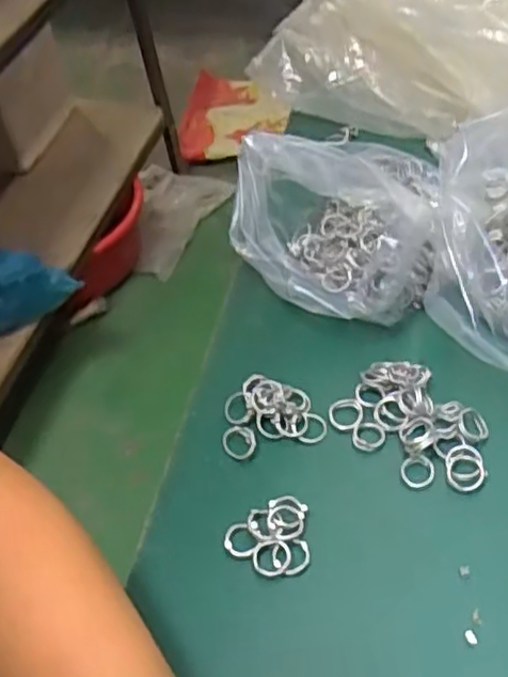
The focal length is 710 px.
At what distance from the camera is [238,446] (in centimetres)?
43.6

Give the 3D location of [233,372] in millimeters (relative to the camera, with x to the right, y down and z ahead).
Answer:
(-13, 23, 472)

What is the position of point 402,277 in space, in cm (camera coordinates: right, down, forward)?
(10.3, -4.2, 49.0)

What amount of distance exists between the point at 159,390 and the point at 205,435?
37.24 inches

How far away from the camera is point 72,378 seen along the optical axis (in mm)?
1421

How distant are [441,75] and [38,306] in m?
0.821

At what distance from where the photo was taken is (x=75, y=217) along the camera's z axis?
1.756 m

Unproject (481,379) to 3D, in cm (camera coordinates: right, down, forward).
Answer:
(15.0, 2.7, 45.5)

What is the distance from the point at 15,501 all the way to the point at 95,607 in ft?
0.200

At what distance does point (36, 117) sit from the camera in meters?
1.386

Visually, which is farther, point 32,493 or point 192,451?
point 192,451

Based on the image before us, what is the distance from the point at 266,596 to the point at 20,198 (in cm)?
154.9

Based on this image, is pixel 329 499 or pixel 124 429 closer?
pixel 329 499

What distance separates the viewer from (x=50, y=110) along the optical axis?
4.510ft

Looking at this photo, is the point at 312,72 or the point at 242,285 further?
the point at 312,72

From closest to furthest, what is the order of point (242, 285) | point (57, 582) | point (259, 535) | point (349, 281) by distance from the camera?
point (57, 582) → point (259, 535) → point (349, 281) → point (242, 285)

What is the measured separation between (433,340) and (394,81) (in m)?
0.282

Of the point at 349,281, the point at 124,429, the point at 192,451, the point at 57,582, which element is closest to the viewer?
the point at 57,582

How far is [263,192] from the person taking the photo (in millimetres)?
538

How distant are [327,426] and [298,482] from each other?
4.5cm

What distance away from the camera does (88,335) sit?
152.1 centimetres

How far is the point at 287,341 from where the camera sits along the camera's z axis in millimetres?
493

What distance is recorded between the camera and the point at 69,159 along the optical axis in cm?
165.0
